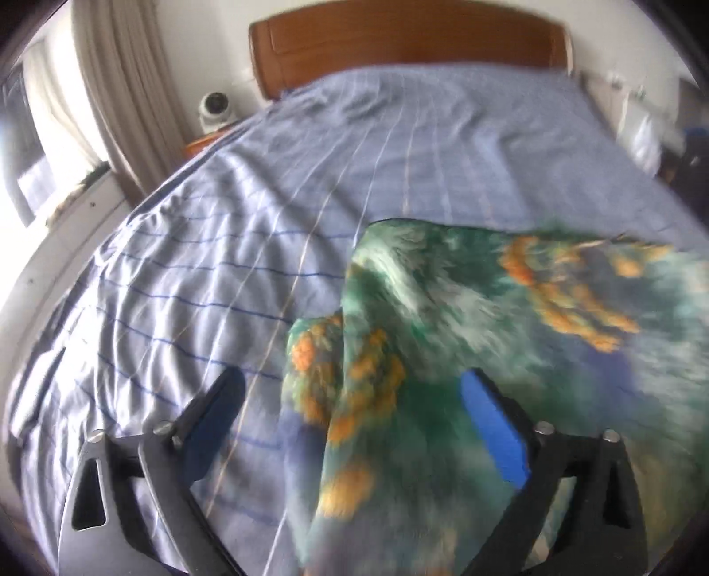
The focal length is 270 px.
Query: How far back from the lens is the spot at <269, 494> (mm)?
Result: 129 mm.
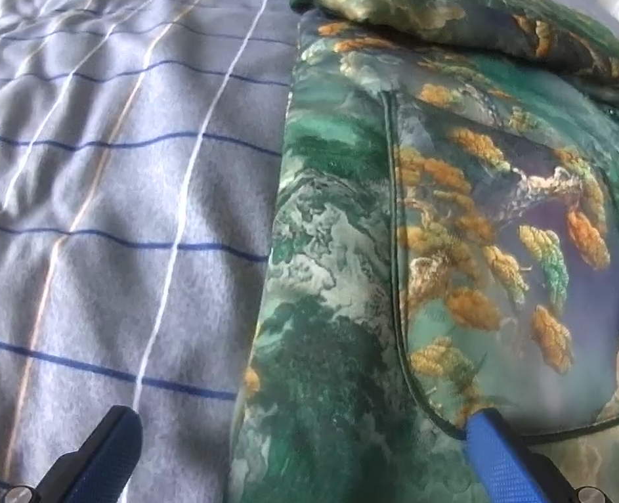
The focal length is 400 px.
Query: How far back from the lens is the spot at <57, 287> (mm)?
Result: 141 mm.
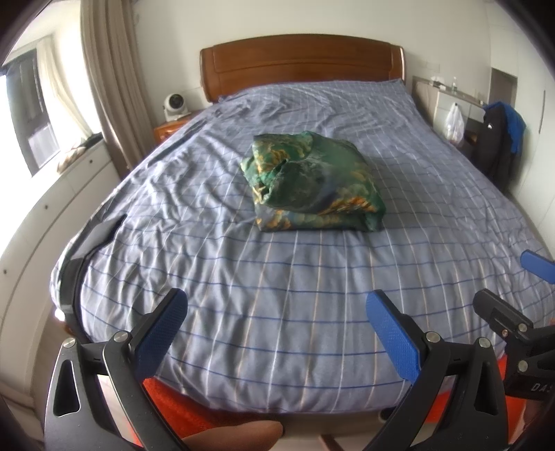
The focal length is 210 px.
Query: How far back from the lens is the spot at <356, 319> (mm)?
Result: 305 mm.
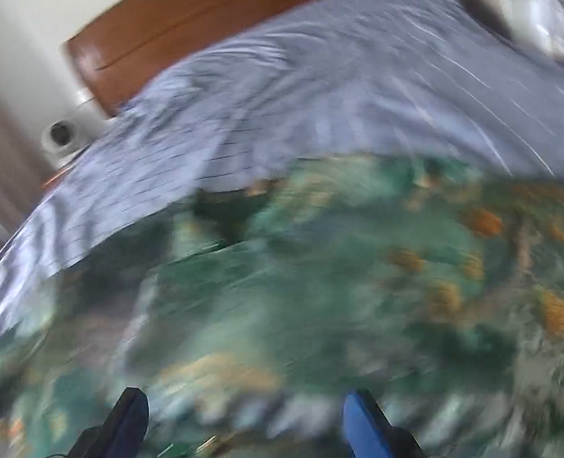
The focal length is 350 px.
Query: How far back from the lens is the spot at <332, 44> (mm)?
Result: 1041 mm.
